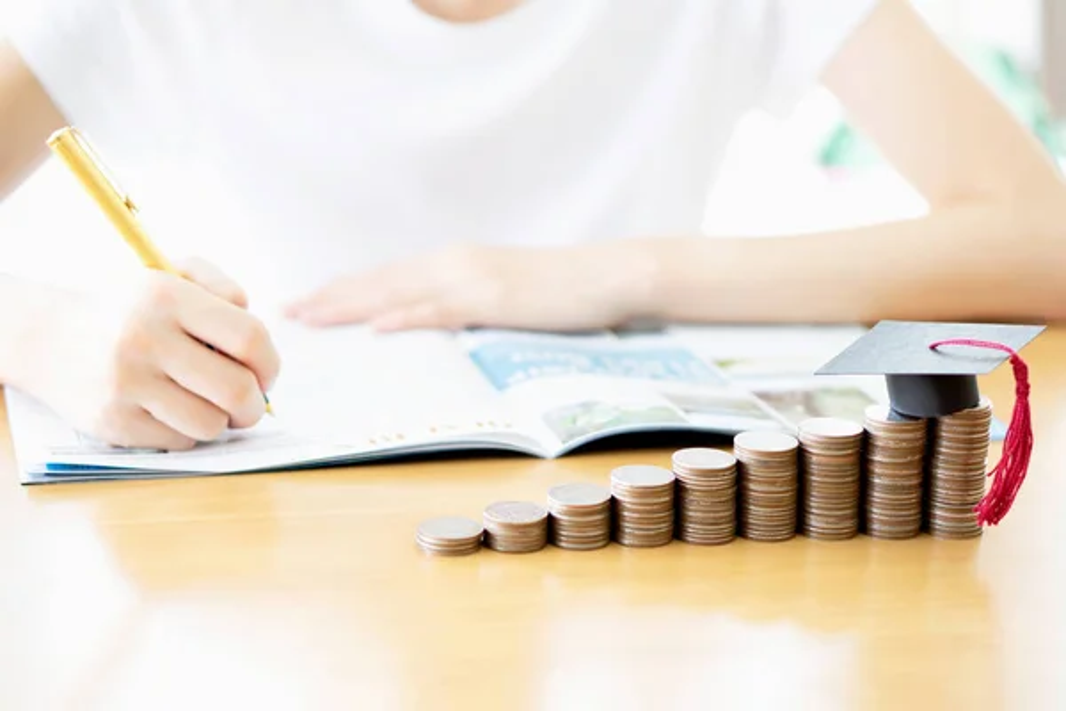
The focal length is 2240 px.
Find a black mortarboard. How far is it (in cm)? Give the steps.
Position in the image: (930, 365)
Edges: (816, 374), (1038, 335)
Size in the image = √((1038 − 816)² + (374 − 335)²) = 225 px
Actual size ≈ 7.8 cm
Depth = focal length × actual size ÷ size in the image = 2240 × 7.8 ÷ 225 = 77.7 cm
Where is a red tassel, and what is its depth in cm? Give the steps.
Position in the image: (1011, 441)
Edges: (1004, 345), (1006, 514)
Size in the image = √((1006 − 1004)² + (514 − 345)²) = 169 px
Actual size ≈ 6.0 cm
Depth = focal length × actual size ÷ size in the image = 2240 × 6.0 ÷ 169 = 79.5 cm
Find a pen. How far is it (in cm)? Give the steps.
Position in the image: (109, 198)
Edges: (59, 130), (272, 411)
Size in the image = √((272 − 59)² + (411 − 130)²) = 353 px
Actual size ≈ 13.9 cm
Depth = focal length × actual size ÷ size in the image = 2240 × 13.9 ÷ 353 = 88.2 cm
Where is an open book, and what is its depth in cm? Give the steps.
Position in the image: (462, 402)
Edges: (15, 438), (875, 395)
Size in the image = √((875 − 15)² + (438 − 395)²) = 861 px
Actual size ≈ 35.5 cm
Depth = focal length × actual size ÷ size in the image = 2240 × 35.5 ÷ 861 = 92.4 cm
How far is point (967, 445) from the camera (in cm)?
78.1
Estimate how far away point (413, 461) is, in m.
0.88
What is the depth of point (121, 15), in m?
1.18
